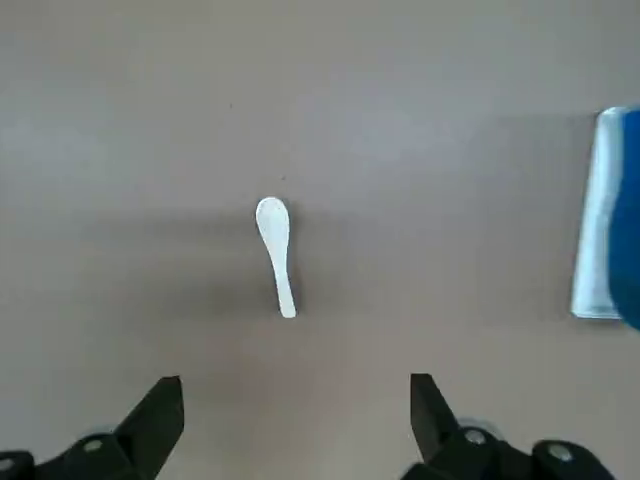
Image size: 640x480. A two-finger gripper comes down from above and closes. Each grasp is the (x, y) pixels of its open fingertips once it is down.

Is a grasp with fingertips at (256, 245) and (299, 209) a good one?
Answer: Yes

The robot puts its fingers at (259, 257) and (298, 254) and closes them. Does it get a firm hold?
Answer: Yes

